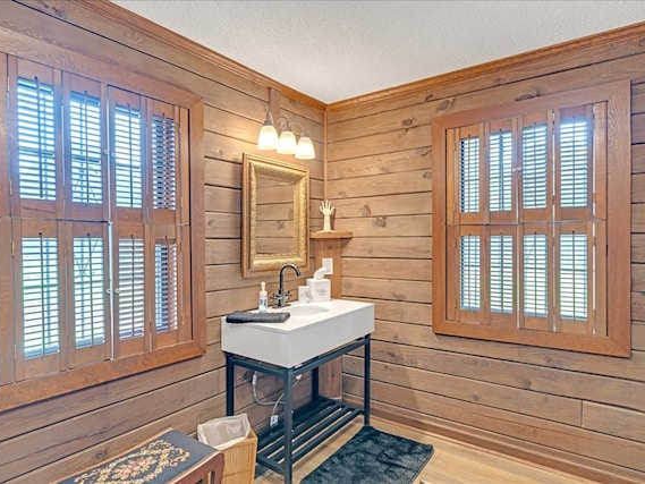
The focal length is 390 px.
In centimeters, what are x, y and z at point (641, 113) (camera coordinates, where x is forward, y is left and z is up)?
(198, -160, 64)

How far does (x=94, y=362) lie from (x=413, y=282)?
1895mm

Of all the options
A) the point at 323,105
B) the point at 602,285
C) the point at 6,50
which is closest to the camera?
the point at 6,50

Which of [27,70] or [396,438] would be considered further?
[396,438]

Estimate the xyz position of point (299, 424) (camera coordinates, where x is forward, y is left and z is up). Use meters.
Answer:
(2.60, 0.15, -1.21)

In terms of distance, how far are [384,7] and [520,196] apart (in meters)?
1.27

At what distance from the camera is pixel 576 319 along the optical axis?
2.14 meters

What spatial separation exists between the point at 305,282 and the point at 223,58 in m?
1.56

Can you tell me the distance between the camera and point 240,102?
2.35 meters

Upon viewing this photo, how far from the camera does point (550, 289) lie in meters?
2.20

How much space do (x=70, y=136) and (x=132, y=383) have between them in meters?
1.13

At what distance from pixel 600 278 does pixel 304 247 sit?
1.75m

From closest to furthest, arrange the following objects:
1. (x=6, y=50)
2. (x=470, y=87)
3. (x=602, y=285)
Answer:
(x=6, y=50) → (x=602, y=285) → (x=470, y=87)

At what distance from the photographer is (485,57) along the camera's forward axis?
7.40 ft

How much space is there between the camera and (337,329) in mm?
2286

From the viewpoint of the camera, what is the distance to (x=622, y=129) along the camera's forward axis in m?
2.00

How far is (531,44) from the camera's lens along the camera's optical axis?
2114 mm

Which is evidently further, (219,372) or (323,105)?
(323,105)

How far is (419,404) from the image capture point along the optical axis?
8.69 feet

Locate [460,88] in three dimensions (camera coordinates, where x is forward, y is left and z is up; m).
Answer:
(2.46, -0.86, 0.96)

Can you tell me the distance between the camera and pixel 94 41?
1687 millimetres

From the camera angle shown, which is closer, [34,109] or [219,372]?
[34,109]

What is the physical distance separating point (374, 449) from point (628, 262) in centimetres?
174
